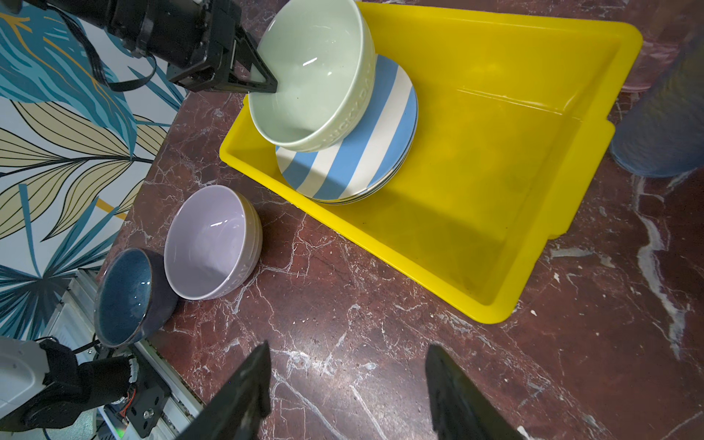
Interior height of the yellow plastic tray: 9.4 centimetres
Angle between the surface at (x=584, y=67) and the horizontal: 90 degrees
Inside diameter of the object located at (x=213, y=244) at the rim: 14.5 centimetres
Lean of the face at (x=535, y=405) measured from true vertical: 90 degrees
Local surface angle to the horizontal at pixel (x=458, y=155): 1 degree
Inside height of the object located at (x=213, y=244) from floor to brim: 6.6 centimetres
